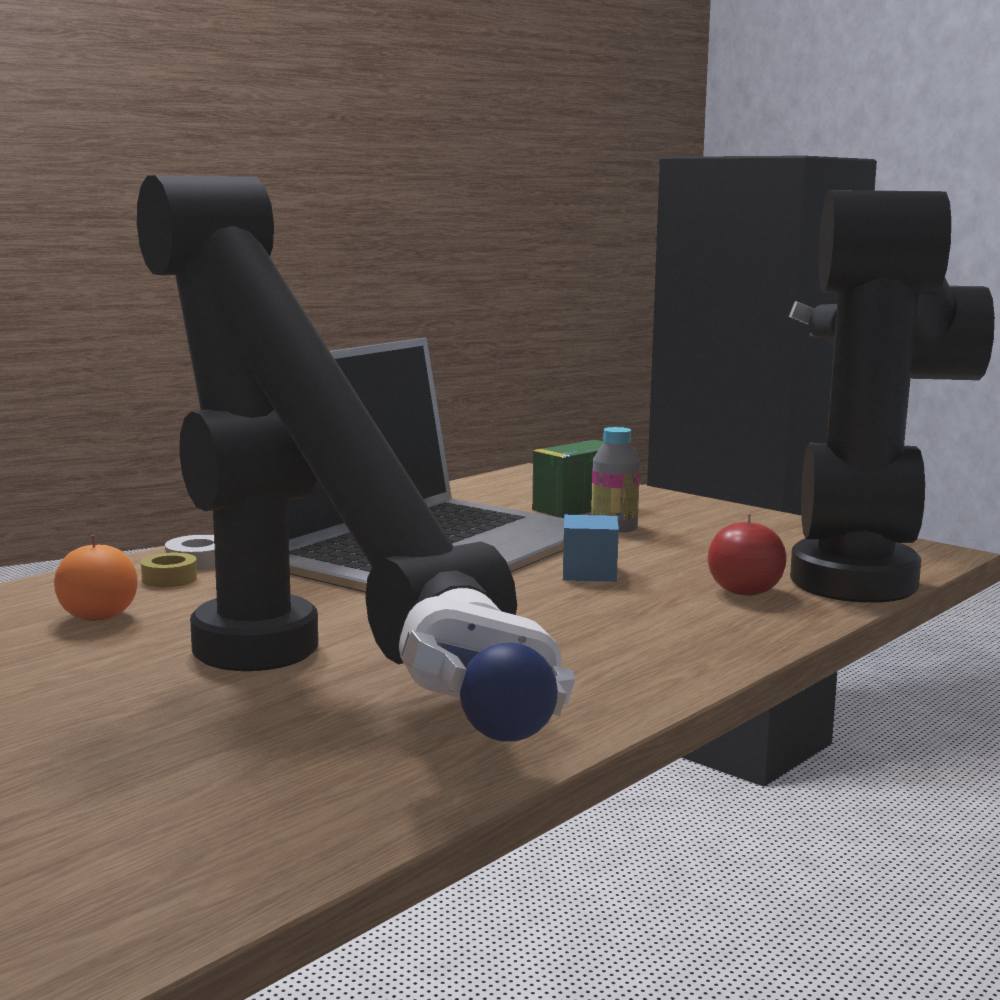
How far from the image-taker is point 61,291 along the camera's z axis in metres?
3.960

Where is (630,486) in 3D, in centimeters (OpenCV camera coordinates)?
(14.3, -1.5, 140.9)

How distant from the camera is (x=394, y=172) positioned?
4.428 meters

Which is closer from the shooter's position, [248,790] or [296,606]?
[248,790]

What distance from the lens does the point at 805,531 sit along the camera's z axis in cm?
122.7

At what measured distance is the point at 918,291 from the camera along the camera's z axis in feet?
3.762

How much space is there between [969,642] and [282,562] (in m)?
2.853

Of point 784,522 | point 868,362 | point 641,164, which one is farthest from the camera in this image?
point 641,164

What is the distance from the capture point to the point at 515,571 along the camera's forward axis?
4.168ft

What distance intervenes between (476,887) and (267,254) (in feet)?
4.900

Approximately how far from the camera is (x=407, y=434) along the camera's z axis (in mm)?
1456

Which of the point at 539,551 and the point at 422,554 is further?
the point at 539,551

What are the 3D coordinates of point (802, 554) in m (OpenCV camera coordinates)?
(0.286, 0.051, 1.217)

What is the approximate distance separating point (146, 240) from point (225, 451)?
19.3cm

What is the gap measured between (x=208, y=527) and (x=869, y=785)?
2.506 m

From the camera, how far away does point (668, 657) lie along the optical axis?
1.042 metres

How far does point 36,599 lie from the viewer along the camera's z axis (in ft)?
3.836

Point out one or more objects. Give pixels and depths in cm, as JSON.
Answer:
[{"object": "bottle", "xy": [616, 479], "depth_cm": 140.3}]
